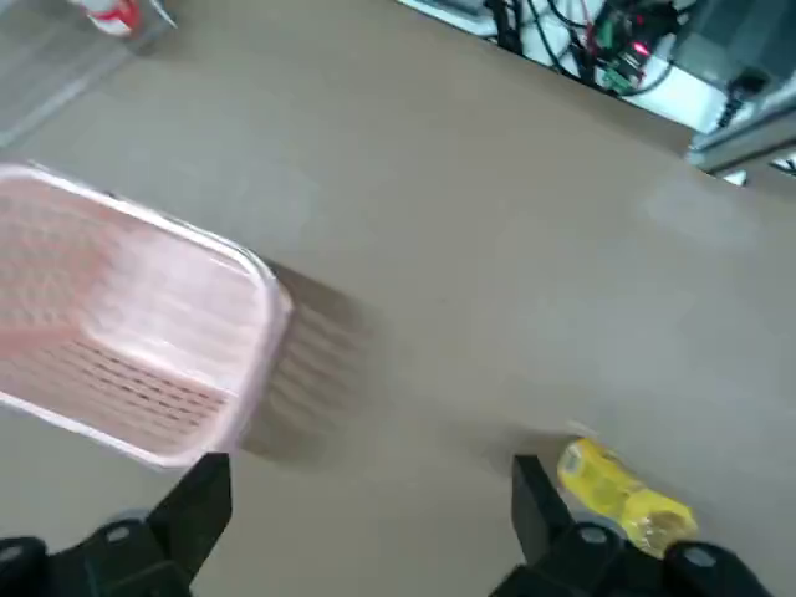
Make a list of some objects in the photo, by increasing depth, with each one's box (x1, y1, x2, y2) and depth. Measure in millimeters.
yellow bottle: [557, 439, 698, 558]; 397 mm
pink plastic basket: [0, 165, 290, 468]; 567 mm

